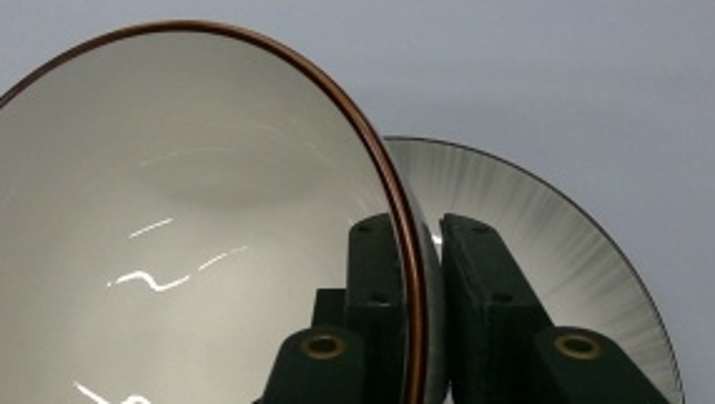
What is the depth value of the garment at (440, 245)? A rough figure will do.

I don't see any garment in this image.

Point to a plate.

(558, 252)

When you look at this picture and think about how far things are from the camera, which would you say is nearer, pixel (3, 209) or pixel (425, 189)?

It looks like pixel (3, 209) is nearer.

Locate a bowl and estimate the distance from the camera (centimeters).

(154, 274), 17 centimetres

